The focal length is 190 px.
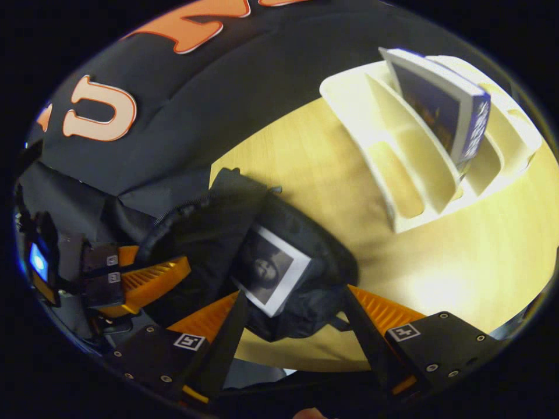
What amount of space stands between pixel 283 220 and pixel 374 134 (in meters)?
0.27

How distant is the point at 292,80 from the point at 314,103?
0.13 meters

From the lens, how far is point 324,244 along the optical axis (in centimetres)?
29.0

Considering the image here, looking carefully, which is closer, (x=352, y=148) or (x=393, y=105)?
(x=393, y=105)

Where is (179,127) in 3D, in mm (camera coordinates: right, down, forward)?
(-306, -284, 454)

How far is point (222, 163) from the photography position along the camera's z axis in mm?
659

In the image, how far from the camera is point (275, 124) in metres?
0.56

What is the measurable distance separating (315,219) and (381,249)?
152 millimetres

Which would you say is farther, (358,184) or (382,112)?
(358,184)

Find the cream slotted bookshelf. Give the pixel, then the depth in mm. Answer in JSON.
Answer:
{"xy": [413, 169], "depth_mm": 272}

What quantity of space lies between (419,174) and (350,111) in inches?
6.83

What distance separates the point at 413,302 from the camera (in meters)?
0.22

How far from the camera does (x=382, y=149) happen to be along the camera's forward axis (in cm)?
31.5

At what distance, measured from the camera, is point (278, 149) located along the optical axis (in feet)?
1.69

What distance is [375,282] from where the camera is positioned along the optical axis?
269mm

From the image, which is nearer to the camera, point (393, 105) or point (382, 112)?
point (393, 105)

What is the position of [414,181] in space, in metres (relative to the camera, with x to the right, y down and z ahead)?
(0.243, -0.060, 0.268)

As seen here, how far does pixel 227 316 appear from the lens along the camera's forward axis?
9.7cm
